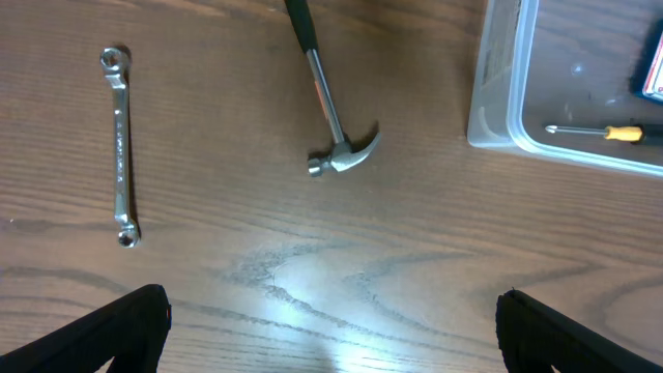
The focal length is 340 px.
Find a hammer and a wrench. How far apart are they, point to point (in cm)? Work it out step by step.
Hammer: pixel (342, 160), depth ~ 27.5 cm
Wrench: pixel (116, 62), depth ~ 28.1 cm
Difference across the image ~ 20.8 cm
Depth difference = 28.1 - 27.5 = 0.6 cm
Straight-line distance = sqrt(difference across the image**2 + depth difference**2) = sqrt(20.8**2 + 0.6**2) = 20.8 cm
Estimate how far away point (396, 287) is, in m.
0.290
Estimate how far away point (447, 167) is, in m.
0.288
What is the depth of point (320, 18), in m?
0.284
